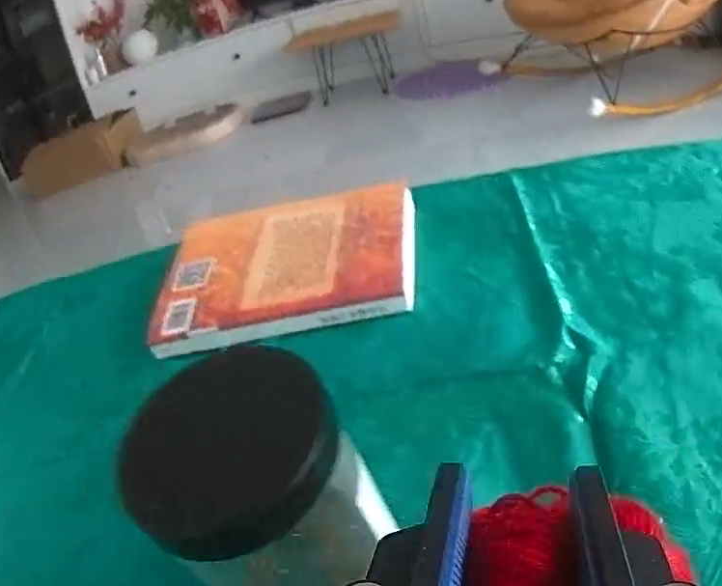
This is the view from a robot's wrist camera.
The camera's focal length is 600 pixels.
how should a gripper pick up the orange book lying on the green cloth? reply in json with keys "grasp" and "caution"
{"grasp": "close the jaws across the thickness of the book at one edge, holding both covers together", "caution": "don't grab just one cover, or the book could flop open"}
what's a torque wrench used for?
it's used to tighten bolts or nuts to a specific torque so they're neither too loose nor too tight.
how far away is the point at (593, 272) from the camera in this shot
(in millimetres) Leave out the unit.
383
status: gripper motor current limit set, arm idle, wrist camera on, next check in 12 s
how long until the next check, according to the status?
the next check is in 12 s.
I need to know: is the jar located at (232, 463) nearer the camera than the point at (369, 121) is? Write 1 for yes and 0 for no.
1
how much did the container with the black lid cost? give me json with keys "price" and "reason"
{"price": null, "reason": "can't tell from the photo, there's no price visible on it"}
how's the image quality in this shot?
it's bright enough to make things out, but the picture is a bit soft and blurry, so fine print is hard to read.
